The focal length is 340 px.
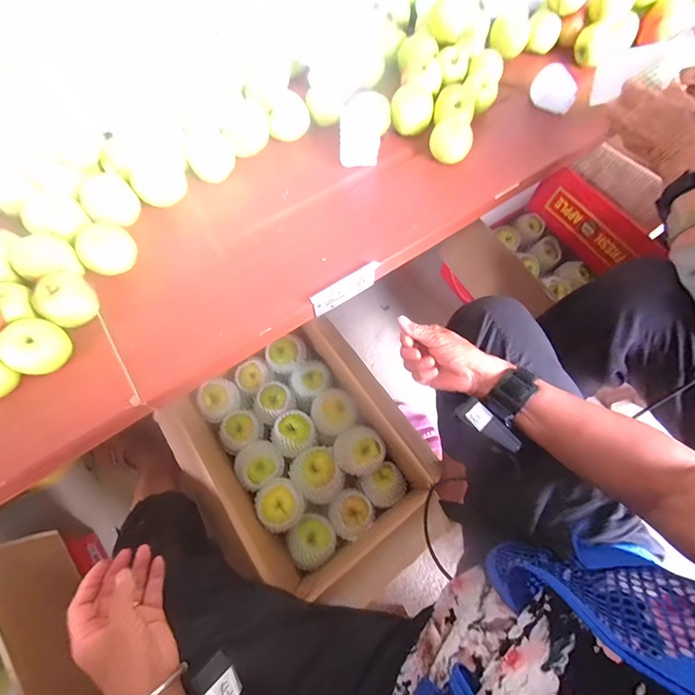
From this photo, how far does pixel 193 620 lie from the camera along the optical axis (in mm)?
385

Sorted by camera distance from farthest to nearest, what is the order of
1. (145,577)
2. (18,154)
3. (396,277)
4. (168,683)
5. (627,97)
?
(396,277) > (18,154) > (627,97) > (145,577) > (168,683)

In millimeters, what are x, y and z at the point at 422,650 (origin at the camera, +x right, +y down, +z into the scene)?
(75, 304, 344)

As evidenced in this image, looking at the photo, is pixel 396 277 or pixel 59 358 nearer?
pixel 59 358

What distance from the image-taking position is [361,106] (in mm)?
502

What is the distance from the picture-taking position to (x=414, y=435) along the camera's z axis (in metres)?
0.593

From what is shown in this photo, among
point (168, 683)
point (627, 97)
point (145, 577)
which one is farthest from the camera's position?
point (627, 97)

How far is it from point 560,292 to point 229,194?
746 millimetres

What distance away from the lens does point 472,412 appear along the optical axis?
37.0 cm

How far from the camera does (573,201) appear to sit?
2.587 ft

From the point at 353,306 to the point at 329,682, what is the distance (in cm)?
70.3

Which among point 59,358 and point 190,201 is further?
point 190,201

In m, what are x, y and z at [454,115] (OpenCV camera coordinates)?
(0.165, -0.357, 0.528)

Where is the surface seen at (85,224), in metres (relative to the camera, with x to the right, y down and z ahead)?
(-0.347, -0.162, 0.455)

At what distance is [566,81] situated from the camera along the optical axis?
22.40 inches

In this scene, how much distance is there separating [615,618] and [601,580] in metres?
0.032

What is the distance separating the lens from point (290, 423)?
616 mm

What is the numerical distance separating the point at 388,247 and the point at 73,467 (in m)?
0.819

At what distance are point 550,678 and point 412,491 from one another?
0.457m

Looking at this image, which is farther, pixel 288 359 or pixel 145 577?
pixel 288 359

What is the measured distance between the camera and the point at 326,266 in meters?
0.547

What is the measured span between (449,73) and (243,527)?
786mm

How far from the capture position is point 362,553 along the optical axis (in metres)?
0.607
